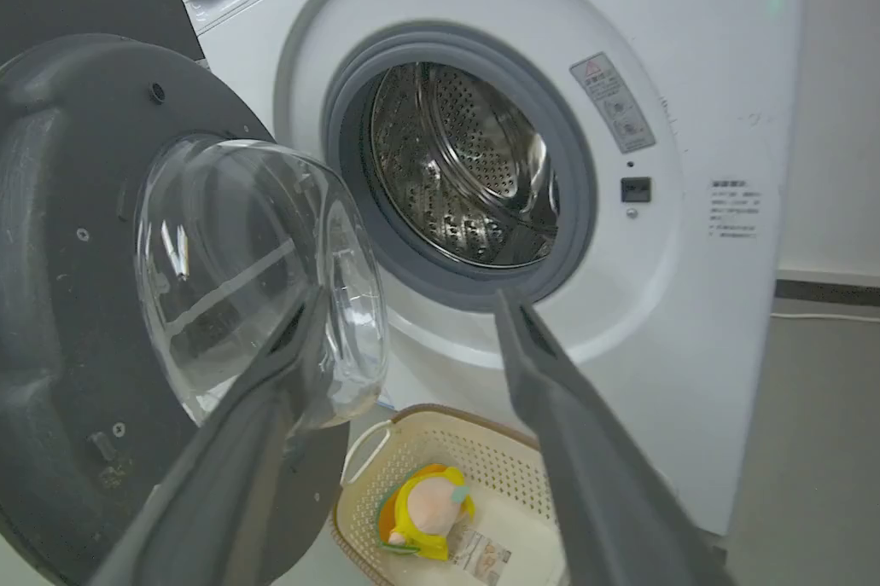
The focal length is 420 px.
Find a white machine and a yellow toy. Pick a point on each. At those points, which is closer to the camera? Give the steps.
White machine: pixel (543, 113), depth ~ 34.8 cm
Yellow toy: pixel (429, 503), depth ~ 53.6 cm
Comparison: 34.8 < 53.6
Closer to the camera: white machine
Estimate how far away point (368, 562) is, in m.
0.490
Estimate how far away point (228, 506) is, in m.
0.063
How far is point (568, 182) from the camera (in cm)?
36.9
